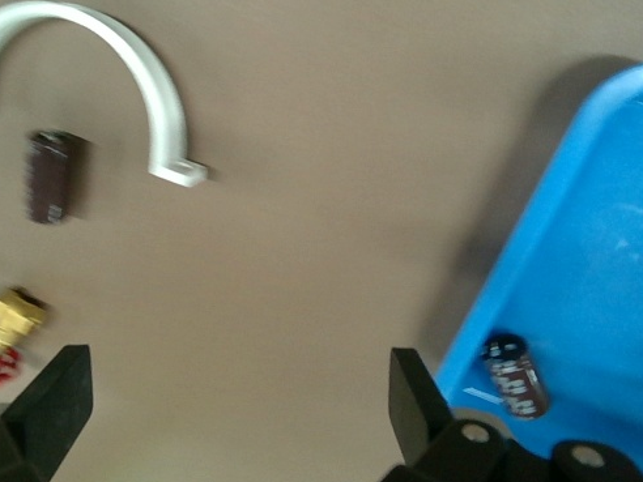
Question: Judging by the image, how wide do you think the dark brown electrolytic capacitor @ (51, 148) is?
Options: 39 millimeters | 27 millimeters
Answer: 27 millimeters

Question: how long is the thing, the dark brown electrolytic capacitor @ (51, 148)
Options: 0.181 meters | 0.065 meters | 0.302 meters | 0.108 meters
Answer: 0.065 meters

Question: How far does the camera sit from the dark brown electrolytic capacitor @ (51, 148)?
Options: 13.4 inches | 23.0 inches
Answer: 13.4 inches

